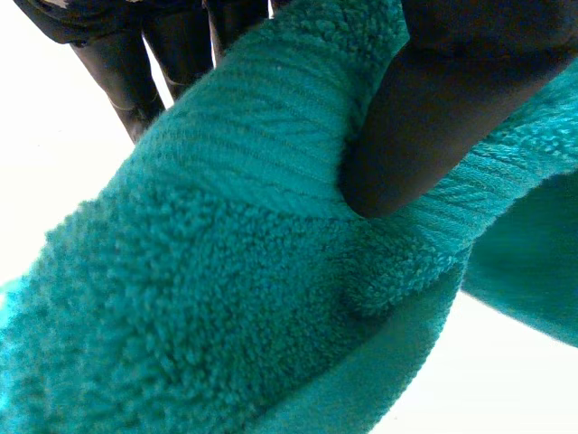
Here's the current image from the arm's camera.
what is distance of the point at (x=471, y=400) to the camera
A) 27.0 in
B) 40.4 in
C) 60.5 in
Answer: A
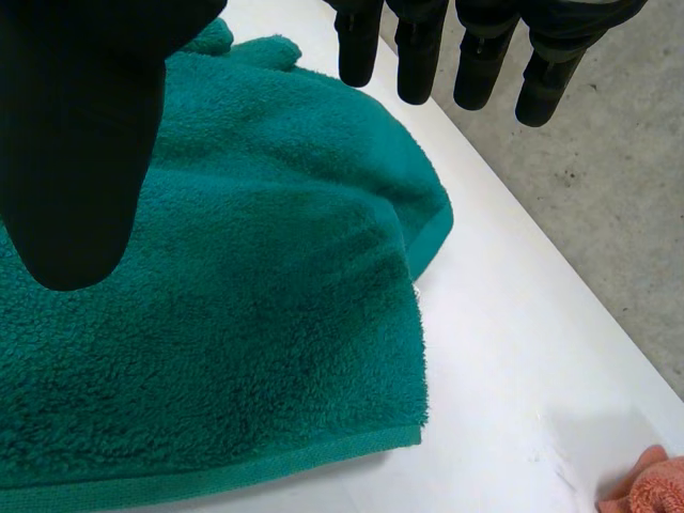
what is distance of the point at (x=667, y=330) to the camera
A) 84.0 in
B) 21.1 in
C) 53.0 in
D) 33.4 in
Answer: B
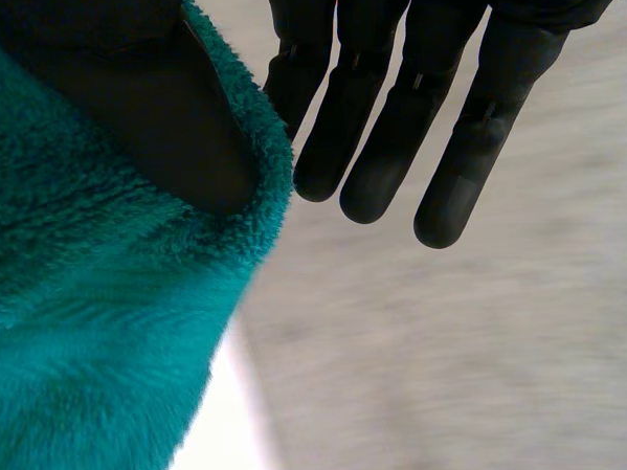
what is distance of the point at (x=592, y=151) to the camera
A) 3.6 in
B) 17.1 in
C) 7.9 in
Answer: B
